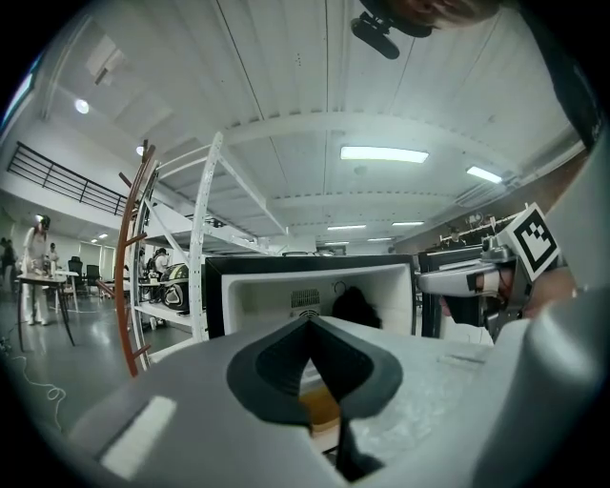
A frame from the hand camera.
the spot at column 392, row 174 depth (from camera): 231.3 cm.
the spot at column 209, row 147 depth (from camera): 61.7 cm.
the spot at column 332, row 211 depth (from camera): 374.2 cm.
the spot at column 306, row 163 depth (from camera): 211.6 cm.
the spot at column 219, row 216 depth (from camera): 147.7 cm.
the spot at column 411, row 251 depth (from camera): 402.2 cm.
